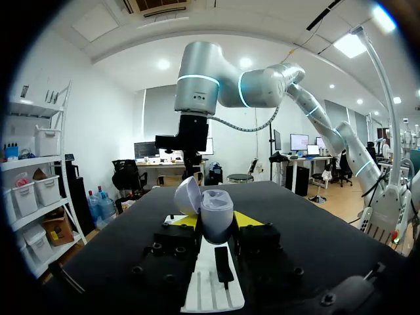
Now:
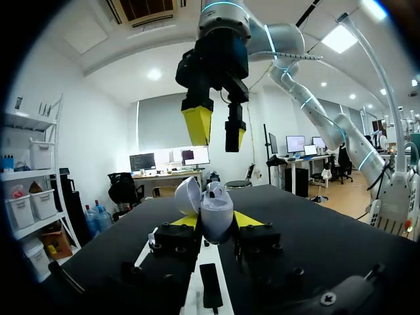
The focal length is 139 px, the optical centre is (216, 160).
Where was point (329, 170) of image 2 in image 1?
[329, 171]
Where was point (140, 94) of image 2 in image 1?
[147, 83]
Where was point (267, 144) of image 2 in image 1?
[271, 140]
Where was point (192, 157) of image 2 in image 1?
hidden
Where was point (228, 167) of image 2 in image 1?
[231, 160]
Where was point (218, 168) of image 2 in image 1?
[221, 160]
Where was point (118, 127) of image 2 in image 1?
[124, 114]
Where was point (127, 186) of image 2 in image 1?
[131, 174]
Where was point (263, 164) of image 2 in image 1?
[266, 159]
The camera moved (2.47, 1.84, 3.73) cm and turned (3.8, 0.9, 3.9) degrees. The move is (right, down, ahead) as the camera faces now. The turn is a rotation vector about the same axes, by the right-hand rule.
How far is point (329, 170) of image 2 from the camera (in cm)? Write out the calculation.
In image 1: (329, 171)
Lens distortion: too large to triangulate
Depth by eye ≈ 162.8 cm
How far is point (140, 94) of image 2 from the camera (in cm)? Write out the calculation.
In image 1: (147, 83)
Lens distortion: too large to triangulate
Depth by eye ≈ 241.5 cm
